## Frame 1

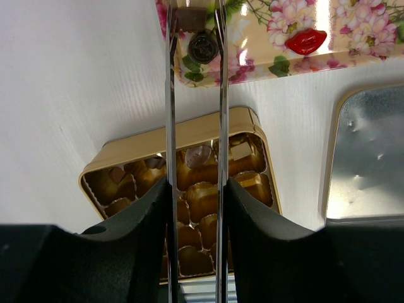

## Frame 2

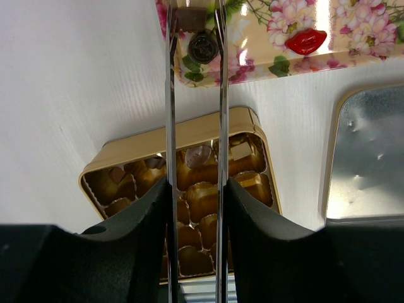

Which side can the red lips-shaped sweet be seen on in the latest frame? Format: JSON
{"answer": "right"}
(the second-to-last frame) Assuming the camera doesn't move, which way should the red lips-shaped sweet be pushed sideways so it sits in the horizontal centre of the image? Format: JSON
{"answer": "left"}
